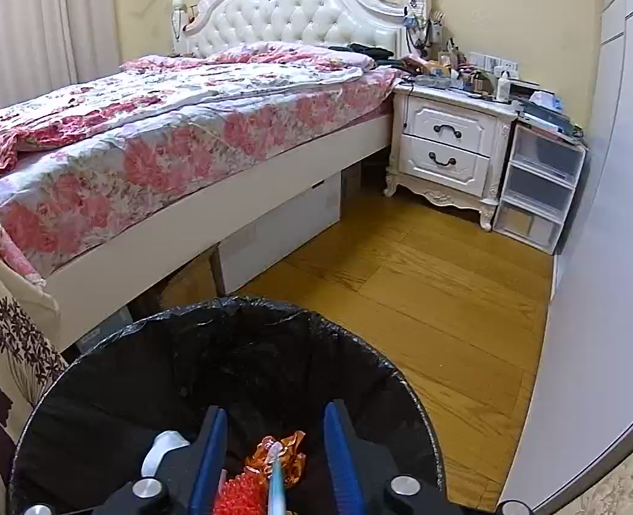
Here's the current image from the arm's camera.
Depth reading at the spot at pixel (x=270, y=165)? 1.032 m.
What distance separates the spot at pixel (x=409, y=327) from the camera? 1.065 m.
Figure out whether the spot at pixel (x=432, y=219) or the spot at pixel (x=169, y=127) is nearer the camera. The spot at pixel (x=169, y=127).
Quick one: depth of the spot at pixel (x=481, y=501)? 0.622 m.
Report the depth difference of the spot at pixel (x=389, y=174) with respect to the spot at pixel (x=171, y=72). 0.290 m.
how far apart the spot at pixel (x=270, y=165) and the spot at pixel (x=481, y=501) 0.995 m.
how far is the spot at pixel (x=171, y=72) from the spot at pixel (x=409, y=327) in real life 1.419 m.
